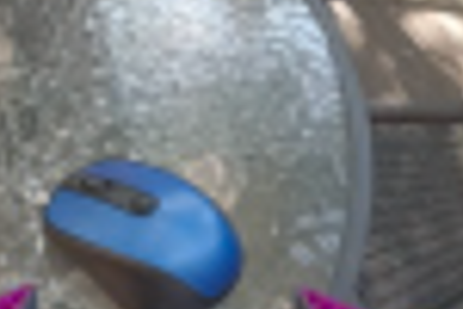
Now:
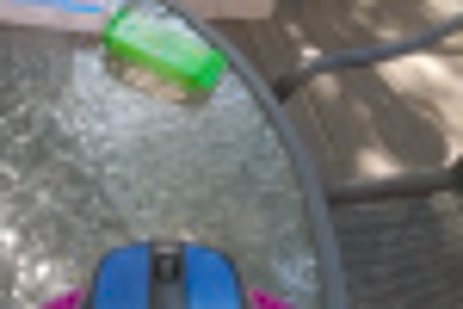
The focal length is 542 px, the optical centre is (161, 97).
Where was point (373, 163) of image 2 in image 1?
hidden
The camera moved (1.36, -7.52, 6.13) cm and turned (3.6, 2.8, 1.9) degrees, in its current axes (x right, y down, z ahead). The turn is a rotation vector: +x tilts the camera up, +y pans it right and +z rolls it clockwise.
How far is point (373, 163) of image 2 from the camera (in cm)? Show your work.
In image 1: hidden, so can't triangulate
Depth by eye ≈ 140.0 cm
